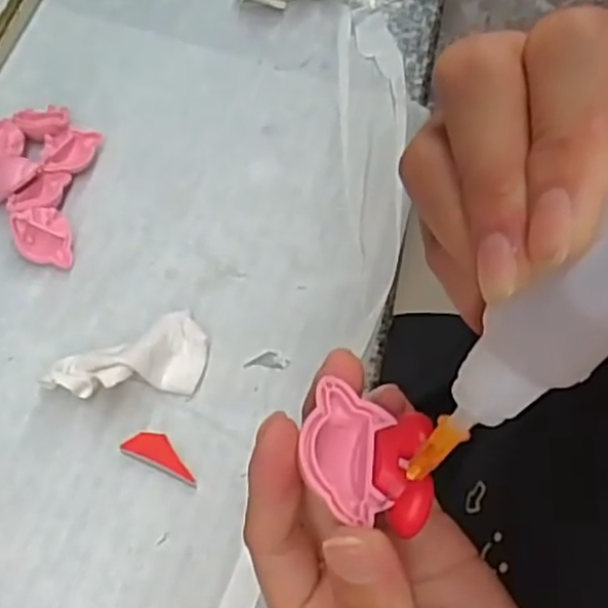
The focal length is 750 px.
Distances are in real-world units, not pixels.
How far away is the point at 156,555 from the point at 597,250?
0.867 feet

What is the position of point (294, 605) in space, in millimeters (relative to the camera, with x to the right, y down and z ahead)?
(-3, 82, 202)

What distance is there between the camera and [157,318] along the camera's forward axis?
0.39m

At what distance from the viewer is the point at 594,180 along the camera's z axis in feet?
0.42

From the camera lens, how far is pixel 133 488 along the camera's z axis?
0.35 meters

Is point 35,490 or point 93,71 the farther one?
point 93,71

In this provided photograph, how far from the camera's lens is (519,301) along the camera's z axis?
0.14 metres

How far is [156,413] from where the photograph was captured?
365 millimetres

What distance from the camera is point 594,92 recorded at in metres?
0.13

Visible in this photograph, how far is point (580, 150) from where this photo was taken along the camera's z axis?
0.430ft

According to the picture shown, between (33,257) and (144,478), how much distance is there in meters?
0.13

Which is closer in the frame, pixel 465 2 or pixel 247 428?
pixel 247 428

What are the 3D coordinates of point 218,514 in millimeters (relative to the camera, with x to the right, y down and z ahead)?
(-39, 97, 342)

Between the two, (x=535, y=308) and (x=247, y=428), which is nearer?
(x=535, y=308)

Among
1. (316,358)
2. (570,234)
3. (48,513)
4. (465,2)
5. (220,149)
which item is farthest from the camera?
(465,2)

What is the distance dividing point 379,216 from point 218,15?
181 millimetres

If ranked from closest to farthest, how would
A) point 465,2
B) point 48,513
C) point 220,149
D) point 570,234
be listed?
point 570,234 → point 48,513 → point 220,149 → point 465,2

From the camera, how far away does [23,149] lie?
1.357ft

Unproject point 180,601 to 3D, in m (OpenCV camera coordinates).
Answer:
(-0.054, 0.129, 0.322)

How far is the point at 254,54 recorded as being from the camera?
0.48m

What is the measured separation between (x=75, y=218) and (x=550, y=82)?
1.061ft

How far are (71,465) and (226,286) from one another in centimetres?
12.0
